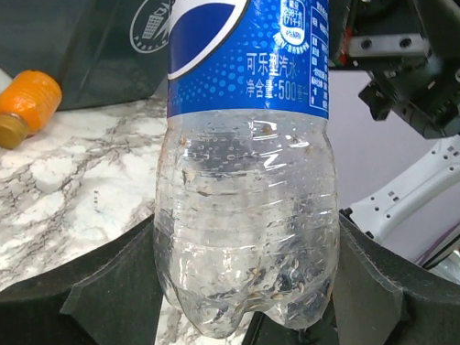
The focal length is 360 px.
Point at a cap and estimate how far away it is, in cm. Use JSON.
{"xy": [6, 129], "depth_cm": 43.8}
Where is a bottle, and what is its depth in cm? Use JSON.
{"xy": [246, 224], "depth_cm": 10.0}
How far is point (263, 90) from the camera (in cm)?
9.9
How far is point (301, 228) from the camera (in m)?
0.11
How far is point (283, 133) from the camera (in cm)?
10.3
